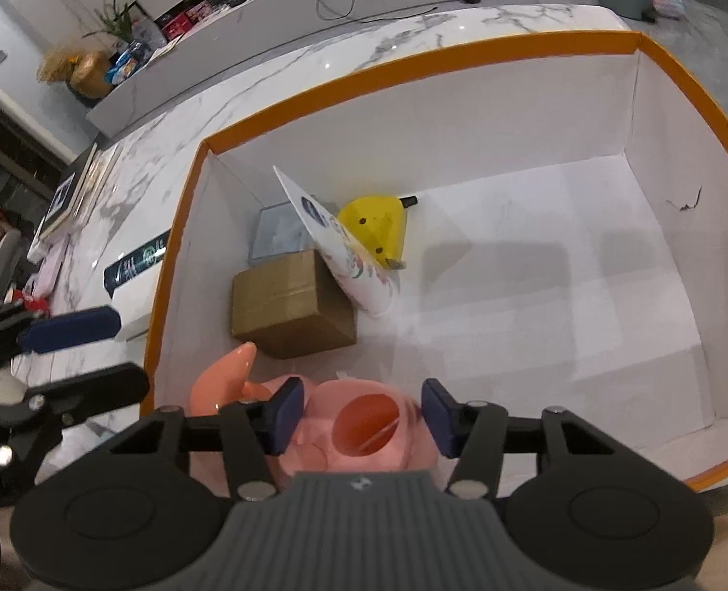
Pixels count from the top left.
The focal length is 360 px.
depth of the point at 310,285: 18.9cm.
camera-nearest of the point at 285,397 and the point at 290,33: The point at 285,397.
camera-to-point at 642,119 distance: 16.0cm.
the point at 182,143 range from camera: 45.9cm.
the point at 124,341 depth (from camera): 32.0cm.
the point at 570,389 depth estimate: 17.1cm.
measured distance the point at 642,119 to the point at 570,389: 17.9cm.
